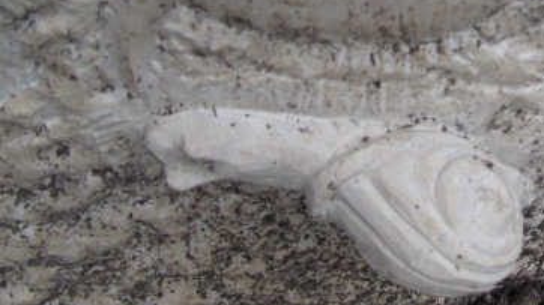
What's the camera's distance to point 259,23? Reply in plain English.

Approximately 38.7 centimetres.

How far is point 259,23 from the carved snail shell @ 427,211? Reply in plain English.

Close to 6.3 centimetres.

What's the 3D distance point 462,131 to point 59,128? Reply in plain English.

About 10.6 centimetres, straight-line.

How far back from the lens is the carved snail shell? Reply in plain English.

Estimated at 39.0 centimetres.

From this vantage point, how far off is point 520,90? Reply in plain English.

Maybe 42.0 centimetres.

Estimate depth: point 462,131. Reply in plain English.

42.0 centimetres from the camera.

What's the range from the camera to point 59,128? Reply in plain English.

Estimated at 40.2 centimetres.

